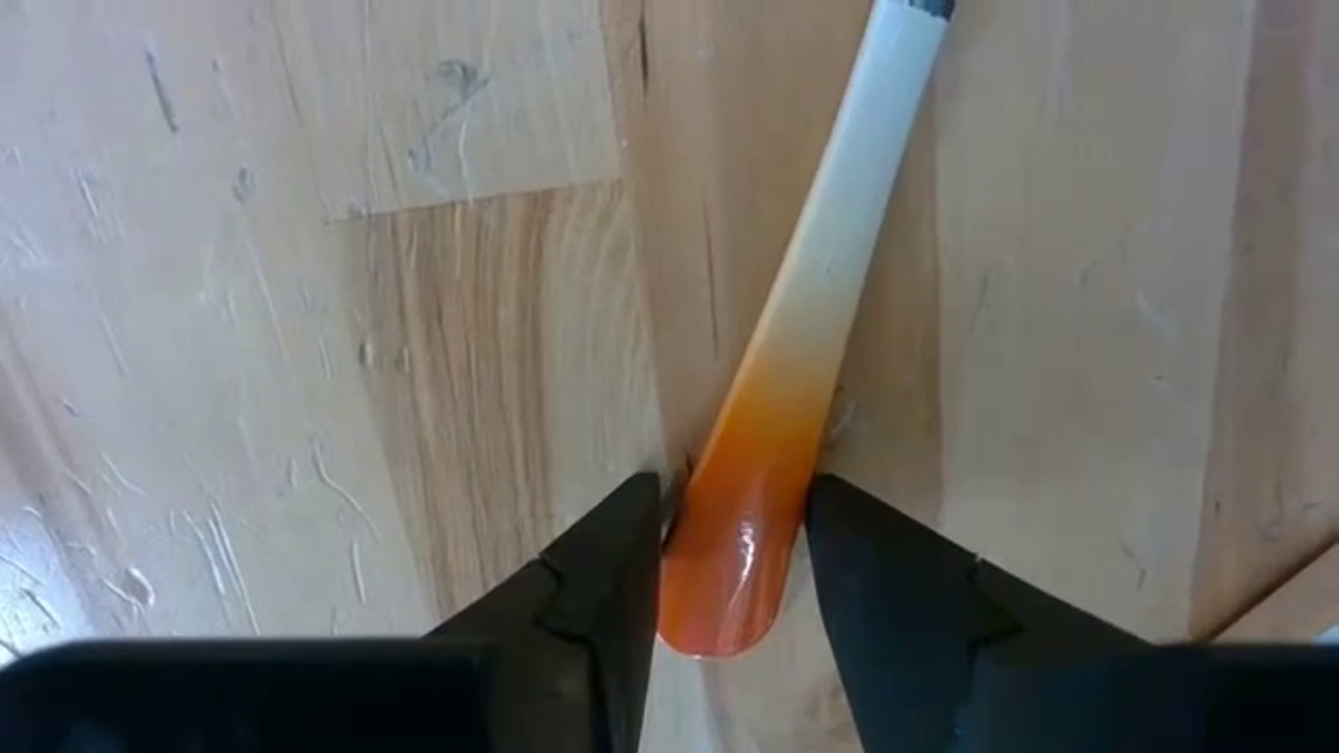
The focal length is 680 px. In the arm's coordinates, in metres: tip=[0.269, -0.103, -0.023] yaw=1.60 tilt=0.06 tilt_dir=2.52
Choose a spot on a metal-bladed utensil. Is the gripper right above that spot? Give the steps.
Metal-bladed utensil: at (840, 272)
Spot straight below the gripper: (737, 500)
Offset right in the picture ≈ 0.007 m
Offset up in the picture ≈ 0.040 m
Picture right, in the arm's axes = (cos(yaw), sin(yaw)) = (cos(1.60), sin(1.60)) = (-0.029, 1.000)
Picture up, in the arm's axes = (-sin(yaw), cos(yaw)) = (-1.000, -0.029)
Move = offset right · picture right + offset up · picture up = 0.007 · (-0.029, 1.000) + 0.040 · (-1.000, -0.029) = (-0.040, 0.006) m
Target = tip + move = (0.269, -0.103) + (-0.040, 0.006) = (0.229, -0.097) m
Distance to move = √((-0.040)² + 0.006²) = 0.040 m
Lined up (within 0.02 m)? 0.040 ≥ 0.02, so no
